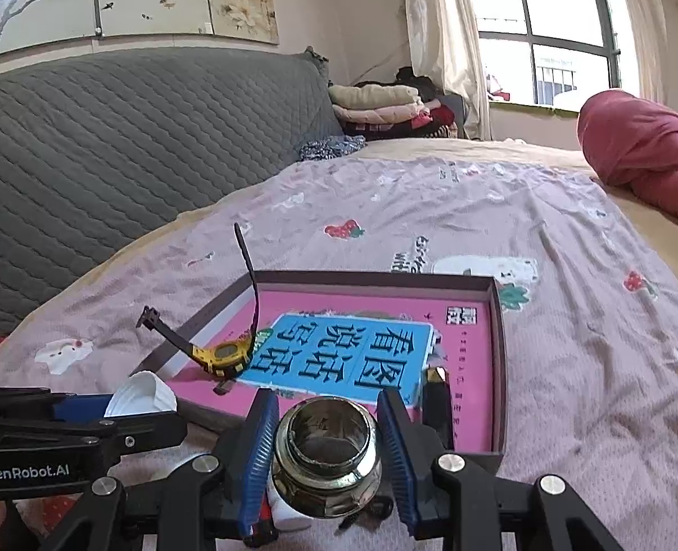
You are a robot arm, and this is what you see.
the spot at (190, 548) or the spot at (293, 59) farther away ... the spot at (293, 59)
shiny metal fitting pixel ... (328, 452)
the spot at (533, 509)/the spot at (577, 380) closer to camera ... the spot at (533, 509)
